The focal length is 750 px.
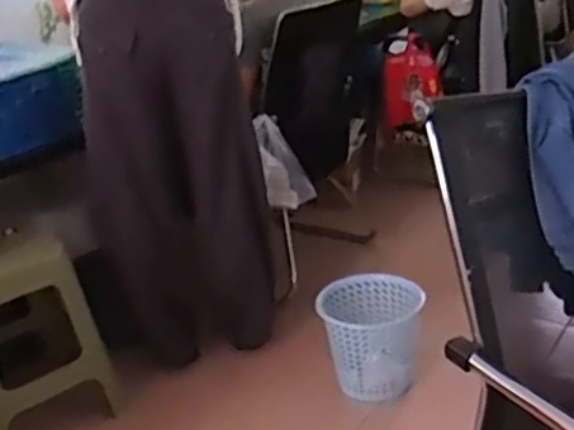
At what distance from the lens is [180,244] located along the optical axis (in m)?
2.08

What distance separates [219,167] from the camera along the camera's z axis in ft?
6.38

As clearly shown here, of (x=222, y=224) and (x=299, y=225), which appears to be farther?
(x=299, y=225)

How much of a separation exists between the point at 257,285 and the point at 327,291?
0.741 ft

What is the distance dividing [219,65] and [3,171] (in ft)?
2.21

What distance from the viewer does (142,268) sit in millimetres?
2126

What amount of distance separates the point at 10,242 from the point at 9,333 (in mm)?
308

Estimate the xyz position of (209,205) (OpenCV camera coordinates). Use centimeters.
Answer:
(-20.6, -2.5, 202.2)

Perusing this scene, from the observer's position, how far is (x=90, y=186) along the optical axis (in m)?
2.06

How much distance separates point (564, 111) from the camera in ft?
3.05

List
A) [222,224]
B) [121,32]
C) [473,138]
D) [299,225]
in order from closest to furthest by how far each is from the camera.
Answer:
[473,138] → [121,32] → [222,224] → [299,225]

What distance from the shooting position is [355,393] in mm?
1826

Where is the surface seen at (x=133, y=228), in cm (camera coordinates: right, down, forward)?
(-42.3, 3.7, 209.1)

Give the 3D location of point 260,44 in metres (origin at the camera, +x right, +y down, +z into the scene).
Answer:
(-0.078, -0.502, 2.227)

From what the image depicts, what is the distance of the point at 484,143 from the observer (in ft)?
3.13

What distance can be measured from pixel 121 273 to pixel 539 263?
1366 mm

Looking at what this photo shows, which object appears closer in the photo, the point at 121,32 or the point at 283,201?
the point at 121,32

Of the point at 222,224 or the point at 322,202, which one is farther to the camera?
the point at 322,202

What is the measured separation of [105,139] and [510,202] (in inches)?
47.97

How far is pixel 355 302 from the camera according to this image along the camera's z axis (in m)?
1.86

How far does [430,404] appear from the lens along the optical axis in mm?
1750

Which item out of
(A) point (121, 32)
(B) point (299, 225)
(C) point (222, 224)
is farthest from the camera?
(B) point (299, 225)

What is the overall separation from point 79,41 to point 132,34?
0.416ft
